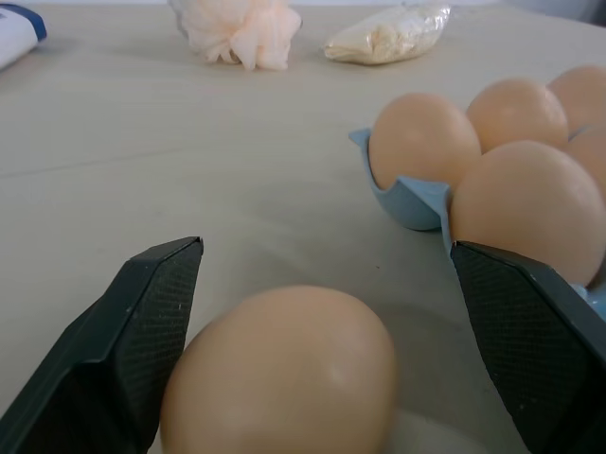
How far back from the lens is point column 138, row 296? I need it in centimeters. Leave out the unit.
6.5
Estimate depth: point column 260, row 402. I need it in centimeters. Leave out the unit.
6.3
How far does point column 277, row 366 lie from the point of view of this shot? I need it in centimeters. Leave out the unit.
6.7
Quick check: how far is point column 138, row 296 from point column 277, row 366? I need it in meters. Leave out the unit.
0.028
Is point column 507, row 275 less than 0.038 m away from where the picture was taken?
Nope.
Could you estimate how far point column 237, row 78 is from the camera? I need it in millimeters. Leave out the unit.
294
